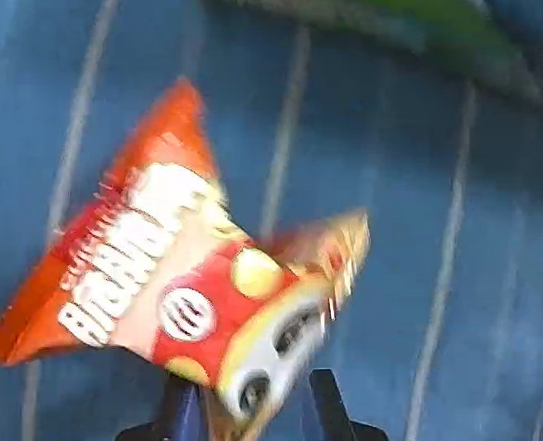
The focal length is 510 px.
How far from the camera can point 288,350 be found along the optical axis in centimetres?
11.6

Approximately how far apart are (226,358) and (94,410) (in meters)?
0.05

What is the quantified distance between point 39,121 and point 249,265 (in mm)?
72

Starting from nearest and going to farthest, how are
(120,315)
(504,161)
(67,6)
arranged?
(120,315) < (67,6) < (504,161)

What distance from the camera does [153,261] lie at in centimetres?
10.8

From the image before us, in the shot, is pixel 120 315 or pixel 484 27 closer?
pixel 120 315

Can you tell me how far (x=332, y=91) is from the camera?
0.15 meters

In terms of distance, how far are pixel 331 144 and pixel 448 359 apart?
79 mm

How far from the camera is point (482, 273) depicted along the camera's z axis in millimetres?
159

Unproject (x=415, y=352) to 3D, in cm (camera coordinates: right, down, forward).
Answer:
(4.6, 4.2, 15.5)

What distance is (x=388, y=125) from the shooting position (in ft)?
0.50

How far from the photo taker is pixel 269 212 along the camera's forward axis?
0.14 m

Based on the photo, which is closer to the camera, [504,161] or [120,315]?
[120,315]

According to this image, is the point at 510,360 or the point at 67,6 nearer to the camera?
the point at 67,6

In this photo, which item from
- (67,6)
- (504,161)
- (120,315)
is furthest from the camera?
(504,161)

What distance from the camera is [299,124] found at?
147 millimetres

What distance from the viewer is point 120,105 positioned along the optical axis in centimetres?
13.5

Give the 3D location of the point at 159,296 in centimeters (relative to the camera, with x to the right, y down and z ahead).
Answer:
(-2.4, 1.6, 10.7)

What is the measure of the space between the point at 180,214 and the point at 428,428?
11.1 centimetres

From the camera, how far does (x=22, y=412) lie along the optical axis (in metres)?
0.13

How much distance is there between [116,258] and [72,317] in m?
0.02

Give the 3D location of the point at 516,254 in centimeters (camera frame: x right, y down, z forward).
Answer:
(8.4, 1.1, 16.2)
